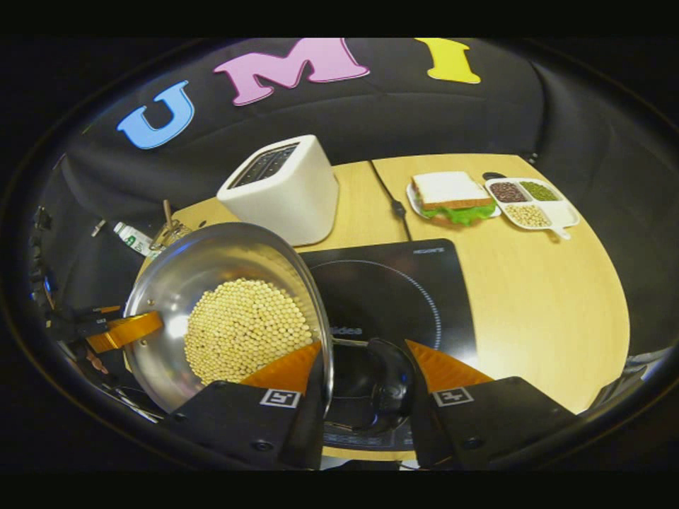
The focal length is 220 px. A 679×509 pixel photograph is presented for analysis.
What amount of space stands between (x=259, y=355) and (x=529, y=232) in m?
0.401

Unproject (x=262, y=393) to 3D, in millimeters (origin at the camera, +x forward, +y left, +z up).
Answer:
(64, 34, -63)

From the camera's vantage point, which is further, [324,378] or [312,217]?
[312,217]

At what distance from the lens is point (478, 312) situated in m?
0.192

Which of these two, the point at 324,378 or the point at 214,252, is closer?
the point at 324,378

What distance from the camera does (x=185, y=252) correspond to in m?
0.194

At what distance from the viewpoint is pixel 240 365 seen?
0.515 feet

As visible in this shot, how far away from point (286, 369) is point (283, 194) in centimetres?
21.0

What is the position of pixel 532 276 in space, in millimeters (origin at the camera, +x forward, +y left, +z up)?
(193, -256, -27)

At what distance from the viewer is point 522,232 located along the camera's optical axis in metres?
0.232

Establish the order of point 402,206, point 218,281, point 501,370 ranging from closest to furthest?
1. point 501,370
2. point 218,281
3. point 402,206

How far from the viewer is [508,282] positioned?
7.97 inches

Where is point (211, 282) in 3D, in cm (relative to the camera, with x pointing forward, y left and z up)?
(21.5, 15.3, -3.3)

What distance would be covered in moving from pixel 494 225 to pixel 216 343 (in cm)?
40.3

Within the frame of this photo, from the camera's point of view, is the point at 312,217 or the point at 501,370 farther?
the point at 312,217

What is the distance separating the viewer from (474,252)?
24.1 centimetres

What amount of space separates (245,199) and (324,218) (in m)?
0.120

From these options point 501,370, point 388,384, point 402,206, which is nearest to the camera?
point 388,384

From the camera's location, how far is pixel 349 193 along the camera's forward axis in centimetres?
39.2

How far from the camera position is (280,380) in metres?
0.082

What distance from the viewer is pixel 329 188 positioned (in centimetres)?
34.3

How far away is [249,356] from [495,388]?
0.629ft

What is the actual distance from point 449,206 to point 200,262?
335 mm
